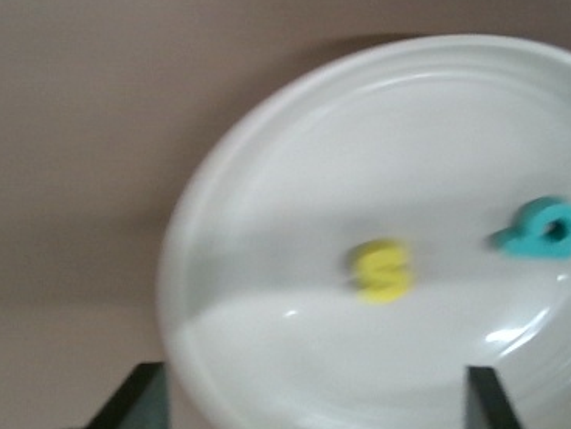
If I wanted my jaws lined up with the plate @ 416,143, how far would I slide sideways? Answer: Estimate: 1.2 in right.
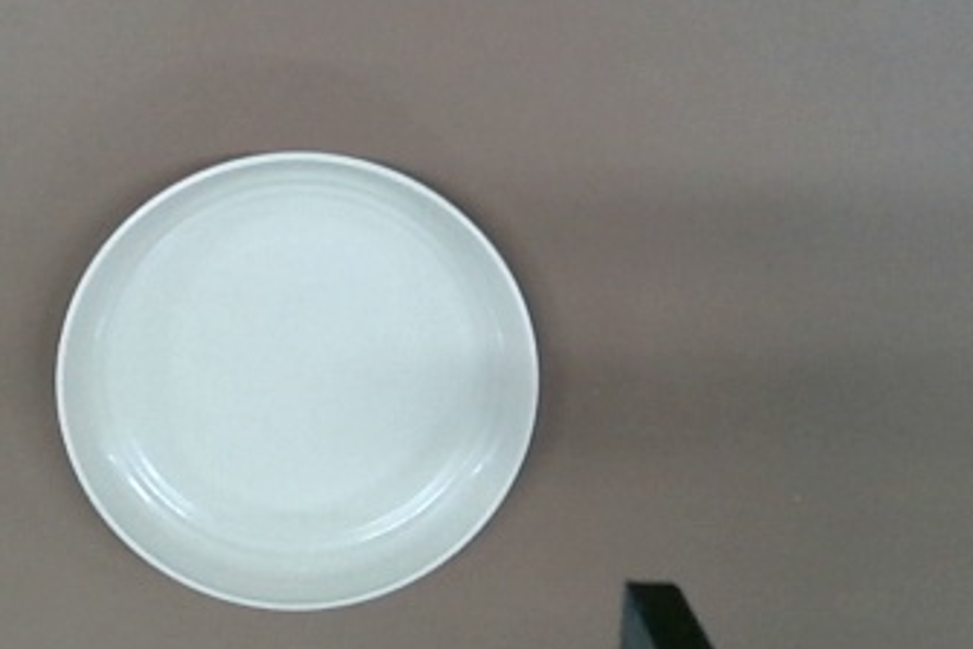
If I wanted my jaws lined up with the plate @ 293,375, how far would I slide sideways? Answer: Estimate: 0.8 in left.
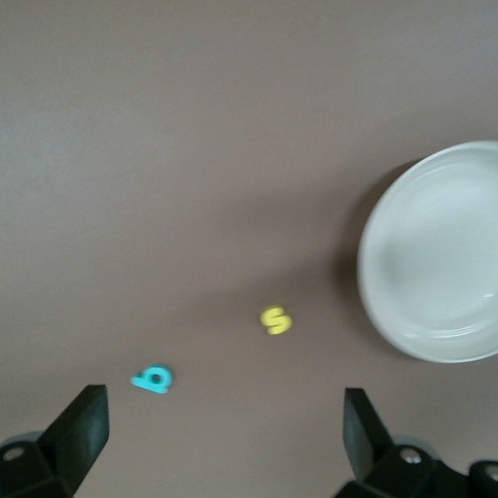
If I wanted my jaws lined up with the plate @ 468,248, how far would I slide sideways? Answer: Estimate: 8.3 in right.
